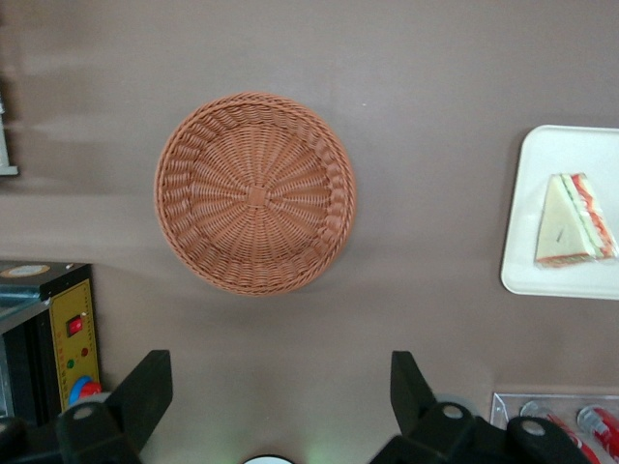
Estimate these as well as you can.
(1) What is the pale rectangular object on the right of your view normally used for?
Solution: It is normally used for holding or serving food.
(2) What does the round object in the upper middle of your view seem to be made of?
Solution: Woven wicker or rattan
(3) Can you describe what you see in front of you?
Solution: A round woven basket sits on a grey surface between a black and yellow appliance on the left and a white tray with a wedge-shaped sandwich on the right, with red cans in a clear container at the lower right and dark gripper parts along the bottom edge.
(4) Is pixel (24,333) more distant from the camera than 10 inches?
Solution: Yep
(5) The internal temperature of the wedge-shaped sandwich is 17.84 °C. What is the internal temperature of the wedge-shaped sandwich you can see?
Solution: The internal temperature of the sandwich is 17.84 °C.
